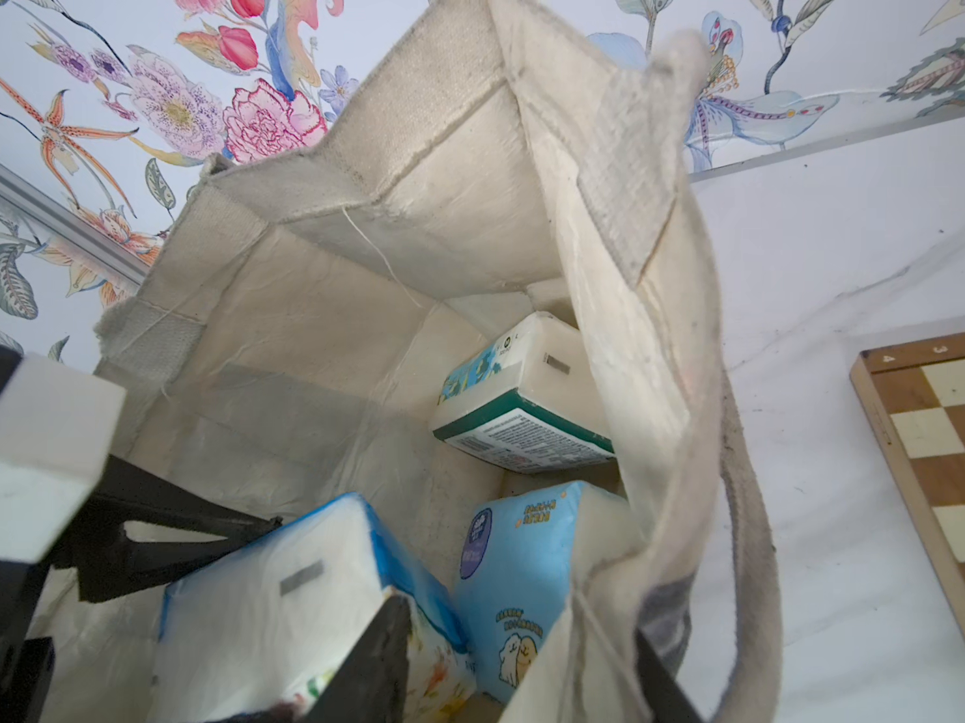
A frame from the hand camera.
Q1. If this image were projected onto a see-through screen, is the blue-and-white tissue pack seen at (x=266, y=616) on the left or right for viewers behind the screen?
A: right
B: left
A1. A

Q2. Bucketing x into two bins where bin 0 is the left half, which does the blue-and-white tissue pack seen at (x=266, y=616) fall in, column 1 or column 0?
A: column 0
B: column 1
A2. A

